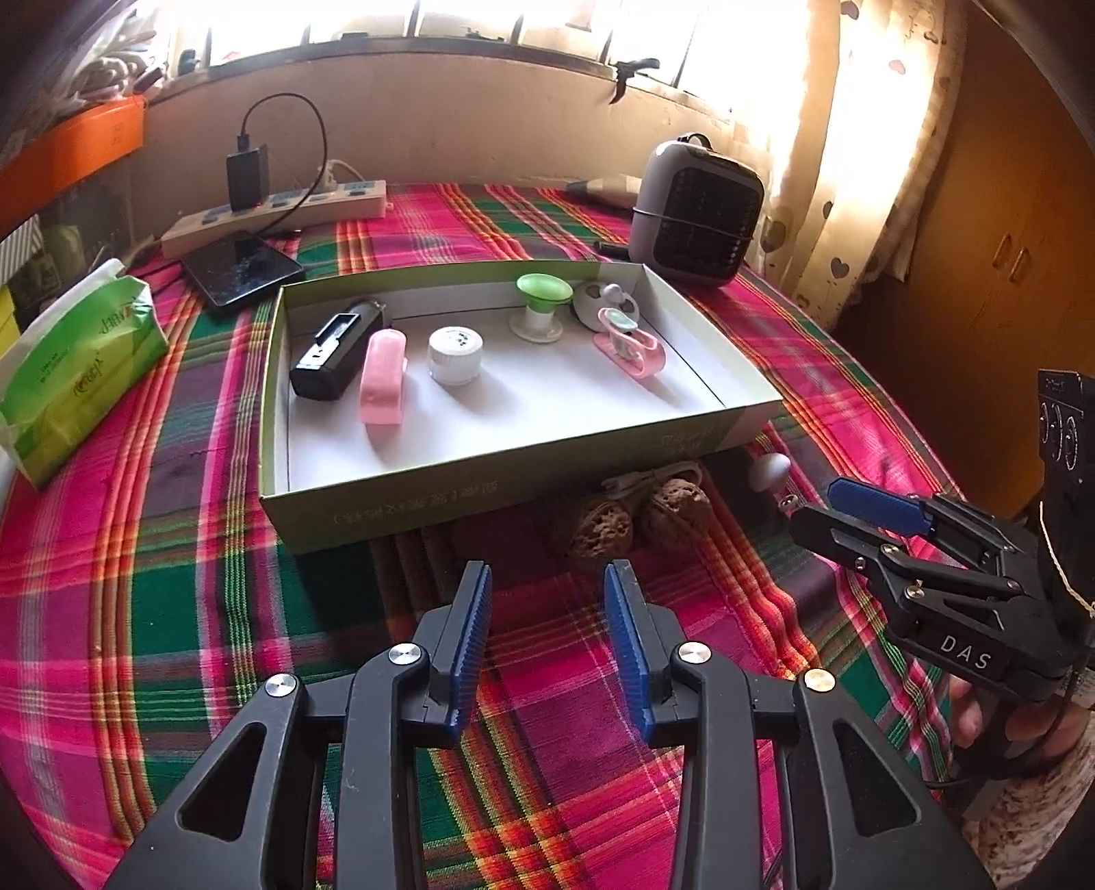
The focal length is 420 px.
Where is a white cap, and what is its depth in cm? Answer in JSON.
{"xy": [454, 354], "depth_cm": 19.1}
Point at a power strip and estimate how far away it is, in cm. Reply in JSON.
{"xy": [274, 213], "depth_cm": 29.2}
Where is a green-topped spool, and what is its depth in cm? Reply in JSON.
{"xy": [539, 305], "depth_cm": 23.0}
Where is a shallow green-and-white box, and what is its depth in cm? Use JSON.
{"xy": [480, 500], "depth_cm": 15.2}
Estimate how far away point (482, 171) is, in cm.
48.8
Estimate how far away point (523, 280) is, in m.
0.229
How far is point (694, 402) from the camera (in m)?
0.236
